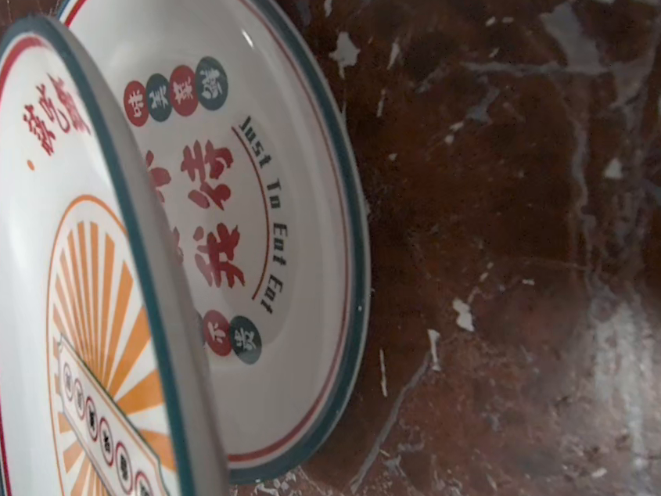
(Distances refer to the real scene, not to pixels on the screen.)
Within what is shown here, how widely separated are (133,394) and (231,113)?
10.0 centimetres

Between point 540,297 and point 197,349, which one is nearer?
point 197,349

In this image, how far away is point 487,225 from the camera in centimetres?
15.6

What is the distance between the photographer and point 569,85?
138 millimetres

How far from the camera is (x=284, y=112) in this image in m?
0.174

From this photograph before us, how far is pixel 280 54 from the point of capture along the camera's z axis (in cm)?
14.9

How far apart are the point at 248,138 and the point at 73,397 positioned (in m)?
0.104

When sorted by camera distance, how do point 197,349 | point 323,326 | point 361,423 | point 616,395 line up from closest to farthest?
point 197,349 < point 616,395 < point 323,326 < point 361,423

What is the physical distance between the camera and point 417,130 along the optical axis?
16.0 centimetres

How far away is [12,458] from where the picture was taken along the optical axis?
0.200 m

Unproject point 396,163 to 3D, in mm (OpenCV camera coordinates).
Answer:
(18, -24, 167)

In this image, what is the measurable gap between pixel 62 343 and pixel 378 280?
0.359 ft

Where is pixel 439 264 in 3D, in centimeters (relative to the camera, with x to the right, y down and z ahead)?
(3.0, 0.4, 16.6)

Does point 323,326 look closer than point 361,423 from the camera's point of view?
Yes

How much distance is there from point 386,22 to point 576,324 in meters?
0.091

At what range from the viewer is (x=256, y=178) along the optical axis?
189 mm

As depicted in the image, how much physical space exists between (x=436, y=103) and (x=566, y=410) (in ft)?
0.275

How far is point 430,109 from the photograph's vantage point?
6.18 inches

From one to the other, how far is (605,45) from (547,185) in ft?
0.105

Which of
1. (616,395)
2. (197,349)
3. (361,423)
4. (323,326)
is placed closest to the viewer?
(197,349)

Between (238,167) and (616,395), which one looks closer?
(616,395)

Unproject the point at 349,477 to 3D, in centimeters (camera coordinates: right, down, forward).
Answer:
(0.5, 7.9, 20.6)

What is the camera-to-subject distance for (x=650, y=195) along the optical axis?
0.135m
